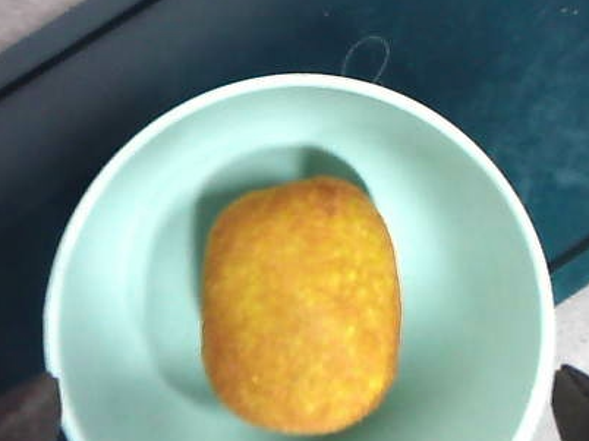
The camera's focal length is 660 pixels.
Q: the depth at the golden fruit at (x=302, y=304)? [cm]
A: 16.9
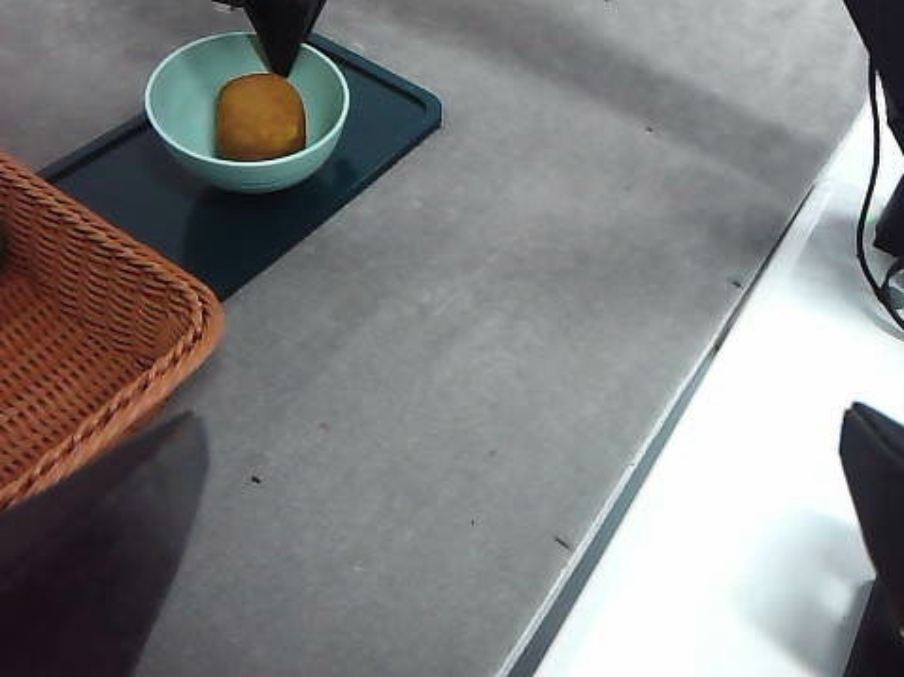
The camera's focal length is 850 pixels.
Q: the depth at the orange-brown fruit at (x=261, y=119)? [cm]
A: 53.6
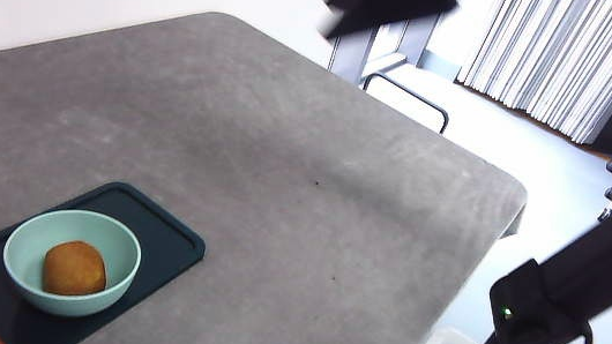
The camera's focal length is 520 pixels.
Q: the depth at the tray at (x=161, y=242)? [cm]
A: 61.4
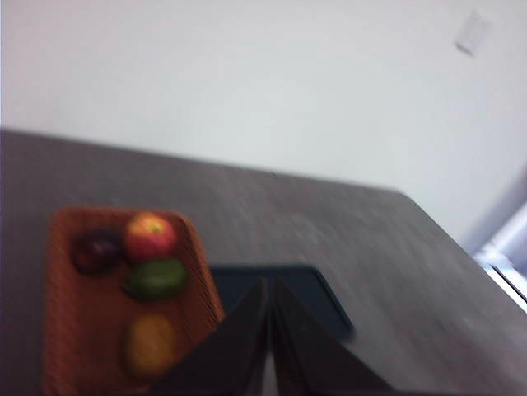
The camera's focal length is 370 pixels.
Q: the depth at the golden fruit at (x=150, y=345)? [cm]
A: 41.1
